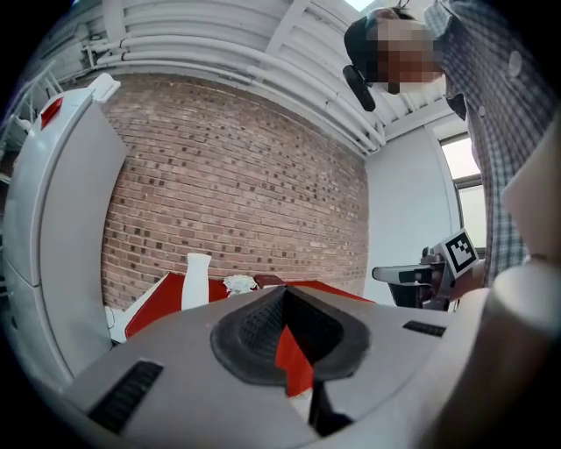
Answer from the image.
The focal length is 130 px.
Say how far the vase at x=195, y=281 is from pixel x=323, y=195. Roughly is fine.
51 inches
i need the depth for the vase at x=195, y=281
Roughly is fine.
14 inches
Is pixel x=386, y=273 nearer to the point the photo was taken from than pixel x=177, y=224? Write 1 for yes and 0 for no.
1
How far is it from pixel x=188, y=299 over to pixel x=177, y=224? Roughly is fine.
24 inches
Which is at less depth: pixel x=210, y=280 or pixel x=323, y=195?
pixel x=210, y=280
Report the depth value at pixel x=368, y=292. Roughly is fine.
60 inches
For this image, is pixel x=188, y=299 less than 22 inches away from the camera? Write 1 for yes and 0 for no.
1
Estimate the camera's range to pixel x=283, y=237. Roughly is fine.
42 inches
